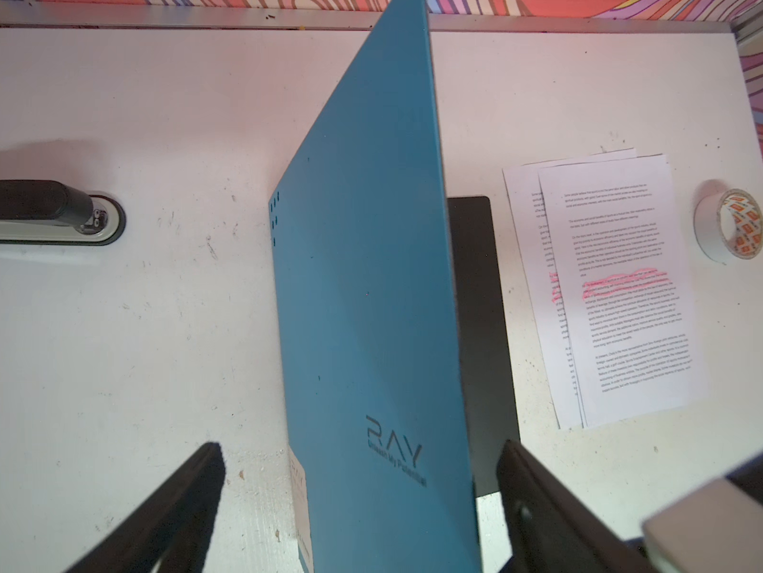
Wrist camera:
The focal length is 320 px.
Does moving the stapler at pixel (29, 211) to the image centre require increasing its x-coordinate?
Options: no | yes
yes
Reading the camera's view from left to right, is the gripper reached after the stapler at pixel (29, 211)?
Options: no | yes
yes
